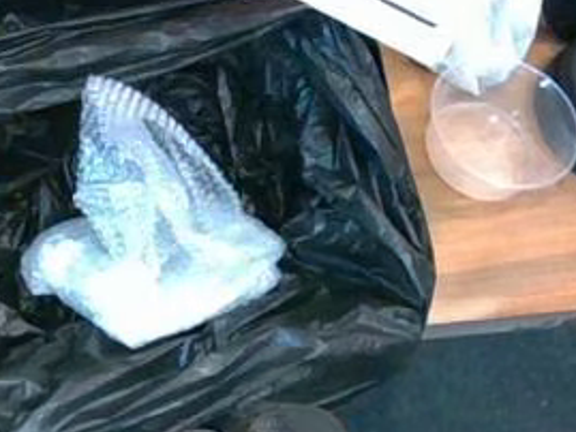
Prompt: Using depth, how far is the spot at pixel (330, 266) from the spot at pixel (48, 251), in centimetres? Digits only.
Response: 22.7

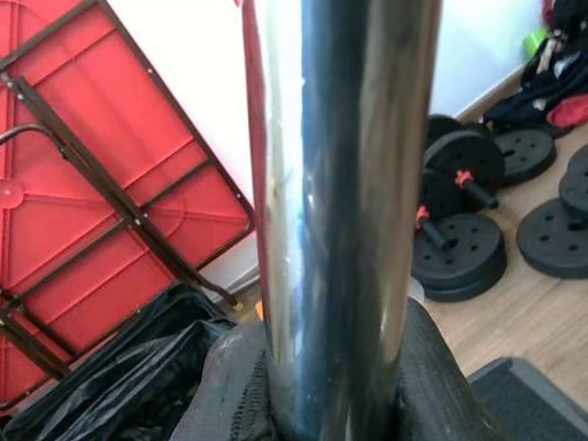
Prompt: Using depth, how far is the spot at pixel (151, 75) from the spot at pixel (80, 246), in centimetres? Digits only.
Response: 44.2

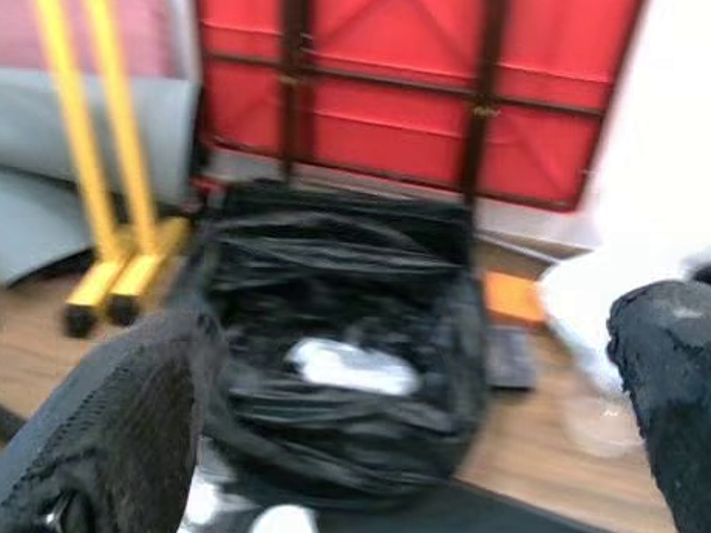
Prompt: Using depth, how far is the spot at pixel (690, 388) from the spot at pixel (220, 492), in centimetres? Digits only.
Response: 101.0

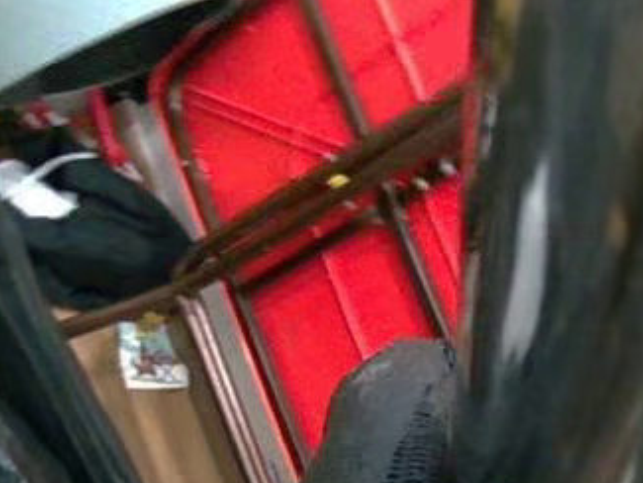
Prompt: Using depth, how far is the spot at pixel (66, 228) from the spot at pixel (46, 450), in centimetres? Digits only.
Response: 43.1

